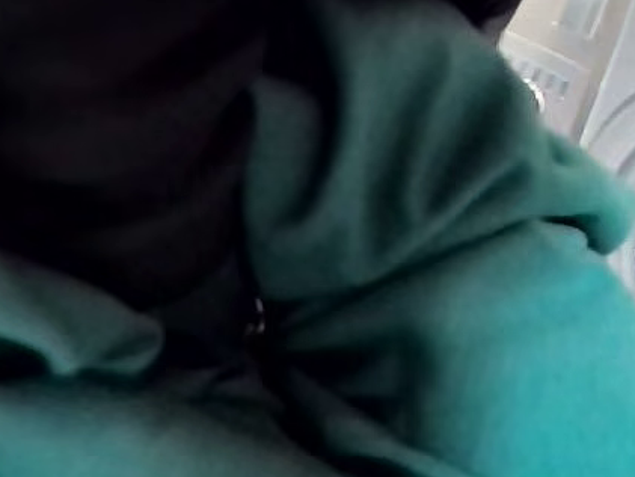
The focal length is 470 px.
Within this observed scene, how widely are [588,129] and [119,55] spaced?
0.398 m

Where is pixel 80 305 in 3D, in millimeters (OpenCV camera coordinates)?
(-31, 9, 64)

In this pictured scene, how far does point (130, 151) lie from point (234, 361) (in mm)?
38

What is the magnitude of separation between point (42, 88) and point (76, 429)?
0.044 metres

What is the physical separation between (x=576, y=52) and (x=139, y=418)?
42.9 cm

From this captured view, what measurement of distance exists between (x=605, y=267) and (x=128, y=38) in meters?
0.081

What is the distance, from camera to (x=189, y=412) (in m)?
0.071

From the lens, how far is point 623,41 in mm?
383

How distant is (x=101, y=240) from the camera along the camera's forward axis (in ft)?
0.234

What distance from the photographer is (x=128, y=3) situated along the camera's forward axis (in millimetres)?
64

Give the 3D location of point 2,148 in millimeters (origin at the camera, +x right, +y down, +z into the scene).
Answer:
(-40, -11, 64)

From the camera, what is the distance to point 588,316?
76mm

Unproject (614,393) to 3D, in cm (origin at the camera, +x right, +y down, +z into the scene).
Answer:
(4.9, 2.6, 7.4)

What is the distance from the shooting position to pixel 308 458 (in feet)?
0.238

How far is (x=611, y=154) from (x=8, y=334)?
424 mm

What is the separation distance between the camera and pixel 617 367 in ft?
0.247

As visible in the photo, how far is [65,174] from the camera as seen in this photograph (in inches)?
2.60

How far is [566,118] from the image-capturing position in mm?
370
